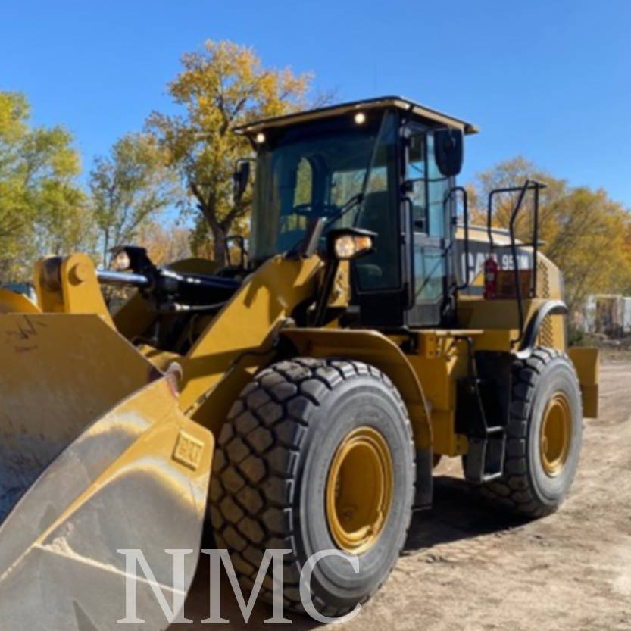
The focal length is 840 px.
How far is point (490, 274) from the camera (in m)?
6.504
